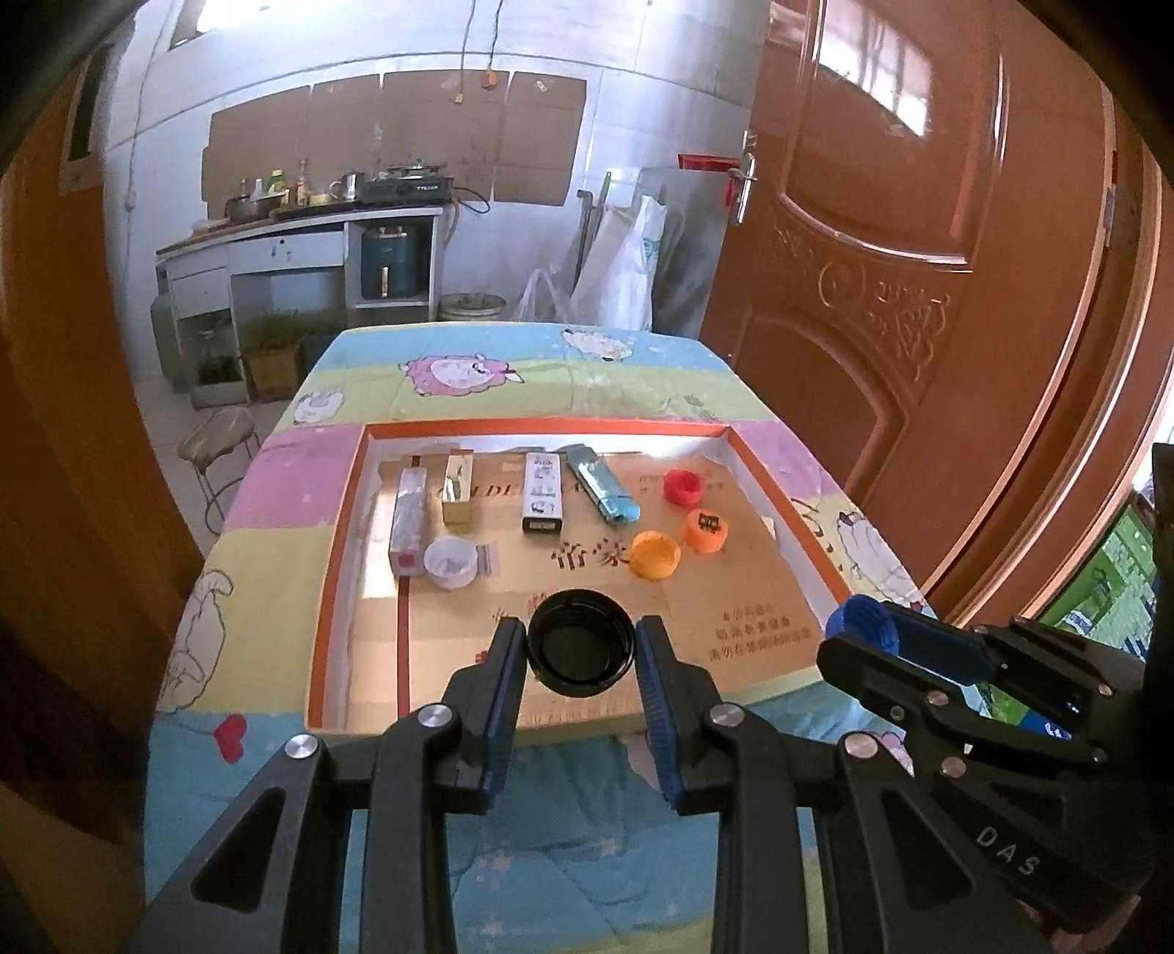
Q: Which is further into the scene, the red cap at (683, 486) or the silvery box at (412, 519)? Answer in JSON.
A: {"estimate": "red cap"}
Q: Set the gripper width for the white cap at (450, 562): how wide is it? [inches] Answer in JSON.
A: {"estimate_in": 1.2}
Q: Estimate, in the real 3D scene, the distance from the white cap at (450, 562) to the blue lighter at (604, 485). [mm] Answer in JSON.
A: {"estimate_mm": 120}
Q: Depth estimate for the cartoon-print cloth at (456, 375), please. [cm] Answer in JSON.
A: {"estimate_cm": 44.8}
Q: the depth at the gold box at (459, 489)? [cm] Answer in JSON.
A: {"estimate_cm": 28.3}
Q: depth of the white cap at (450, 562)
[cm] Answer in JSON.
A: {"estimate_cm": 24.9}
